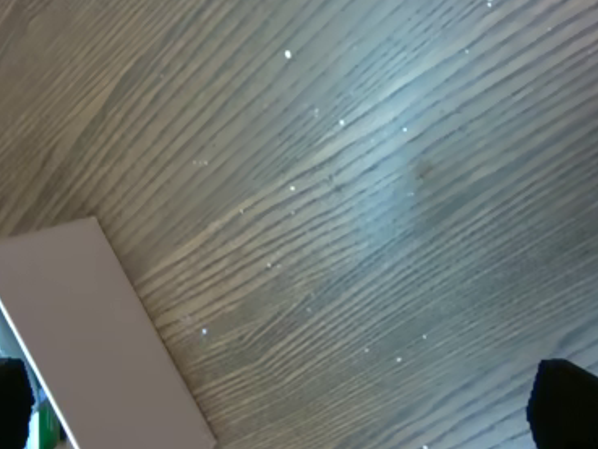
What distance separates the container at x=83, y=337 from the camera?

321 mm.

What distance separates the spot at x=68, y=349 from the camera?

308 mm.

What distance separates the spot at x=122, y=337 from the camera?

349 mm.

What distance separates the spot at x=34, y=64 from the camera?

372 mm.

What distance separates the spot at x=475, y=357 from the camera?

311 mm.

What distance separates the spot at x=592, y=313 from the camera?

287 mm.

